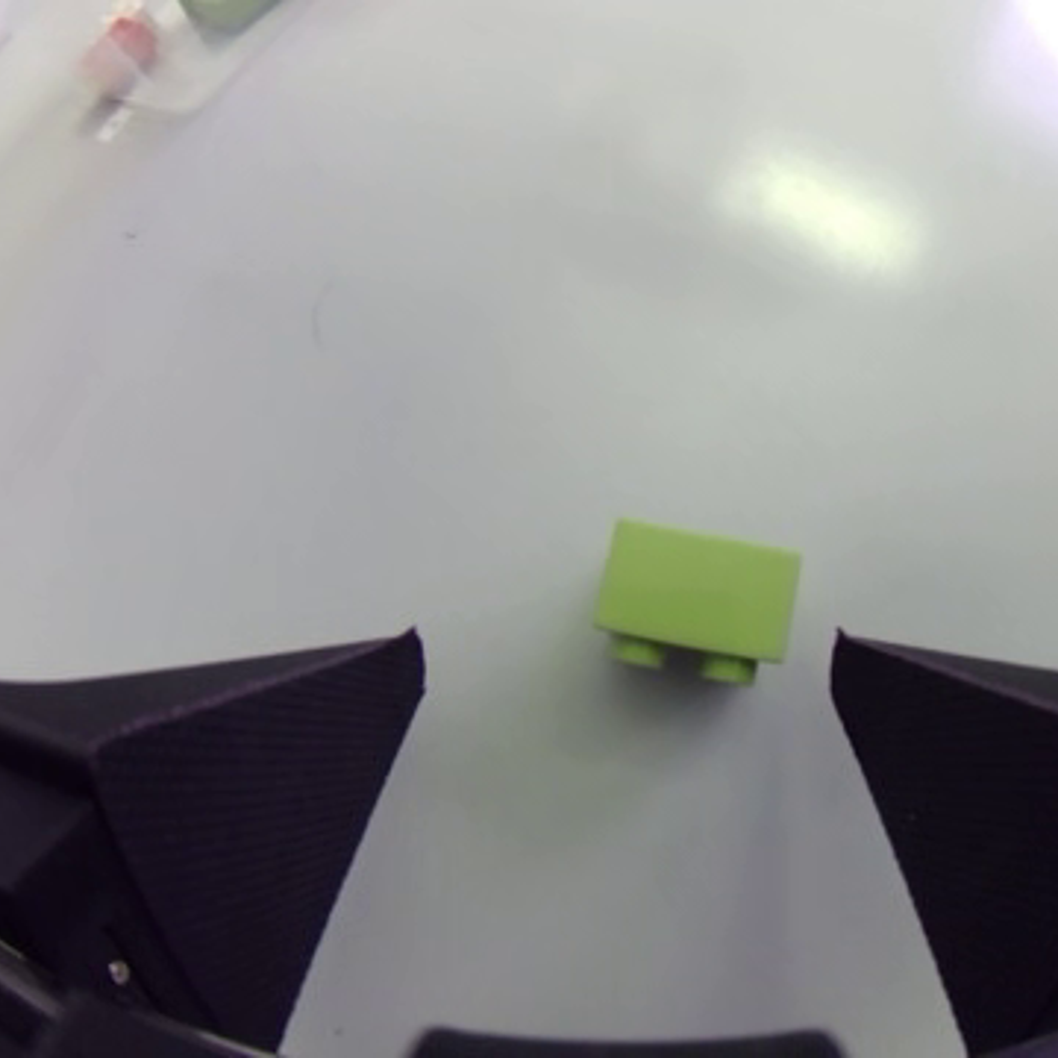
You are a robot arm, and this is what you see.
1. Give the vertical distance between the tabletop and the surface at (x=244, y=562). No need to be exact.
It's 0 inches up.
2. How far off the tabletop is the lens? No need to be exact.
It's 6 inches up.
